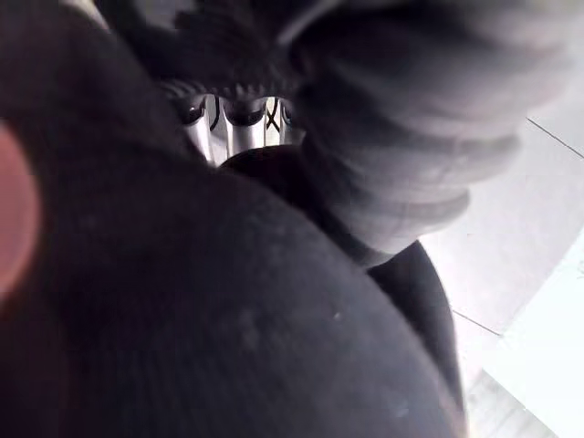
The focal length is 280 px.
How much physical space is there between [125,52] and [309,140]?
2.44 inches

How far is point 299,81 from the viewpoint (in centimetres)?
6.9

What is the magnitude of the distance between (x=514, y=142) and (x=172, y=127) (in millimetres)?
89

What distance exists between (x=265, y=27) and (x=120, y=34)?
94 mm

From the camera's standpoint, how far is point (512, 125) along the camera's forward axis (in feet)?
0.225

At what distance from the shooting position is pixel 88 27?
7.6 centimetres

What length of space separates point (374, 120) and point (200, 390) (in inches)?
3.01

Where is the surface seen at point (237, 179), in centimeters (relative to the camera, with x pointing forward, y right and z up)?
(6.0, -1.4, 1.1)

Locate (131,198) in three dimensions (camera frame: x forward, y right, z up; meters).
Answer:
(0.050, -0.030, 0.006)

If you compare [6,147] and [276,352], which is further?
[6,147]

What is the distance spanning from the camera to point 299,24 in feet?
0.198

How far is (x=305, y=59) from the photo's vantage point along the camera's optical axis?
0.215 feet

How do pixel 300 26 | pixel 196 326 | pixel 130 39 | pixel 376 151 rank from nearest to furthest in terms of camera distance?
pixel 196 326 < pixel 300 26 < pixel 376 151 < pixel 130 39

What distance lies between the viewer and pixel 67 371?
0.034 metres

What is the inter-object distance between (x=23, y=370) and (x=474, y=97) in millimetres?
99

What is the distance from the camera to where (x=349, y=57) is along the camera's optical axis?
0.060 meters

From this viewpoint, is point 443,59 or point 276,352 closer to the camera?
point 276,352

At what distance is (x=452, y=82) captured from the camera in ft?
0.219

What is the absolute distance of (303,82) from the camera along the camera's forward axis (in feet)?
0.226

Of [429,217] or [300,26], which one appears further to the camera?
[429,217]

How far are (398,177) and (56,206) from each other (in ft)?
0.299

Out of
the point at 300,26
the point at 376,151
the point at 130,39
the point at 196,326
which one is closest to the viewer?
the point at 196,326

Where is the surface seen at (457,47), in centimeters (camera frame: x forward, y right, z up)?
(5.7, 3.3, 3.8)
